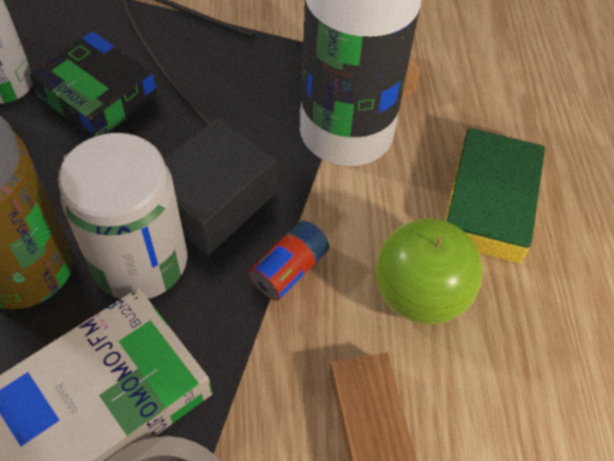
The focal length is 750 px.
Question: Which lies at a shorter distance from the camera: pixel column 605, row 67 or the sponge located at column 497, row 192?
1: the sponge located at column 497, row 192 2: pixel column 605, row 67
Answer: 1: the sponge located at column 497, row 192

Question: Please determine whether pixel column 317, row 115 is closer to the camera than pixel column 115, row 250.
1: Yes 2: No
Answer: 2: No

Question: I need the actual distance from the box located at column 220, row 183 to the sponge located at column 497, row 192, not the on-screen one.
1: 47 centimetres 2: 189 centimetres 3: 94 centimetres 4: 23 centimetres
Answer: 4: 23 centimetres

